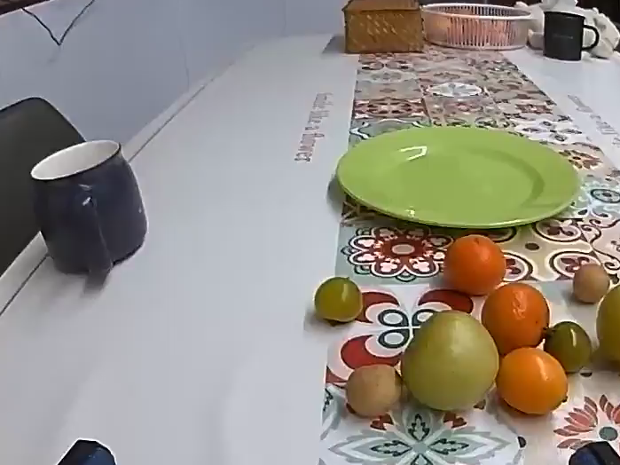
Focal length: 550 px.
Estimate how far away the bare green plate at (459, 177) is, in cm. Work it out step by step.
Physical size ≈ 21.7 cm
Edge pixels: (335, 171), (582, 184)
Apparent size = √((582 − 335)² + (184 − 171)²) = 247 px
Depth = focal length × physical size / apparent size = 550 × 21.7 / 247 = 48.3 cm
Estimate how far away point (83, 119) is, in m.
1.31
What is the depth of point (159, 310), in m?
0.36
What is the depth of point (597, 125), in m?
0.62
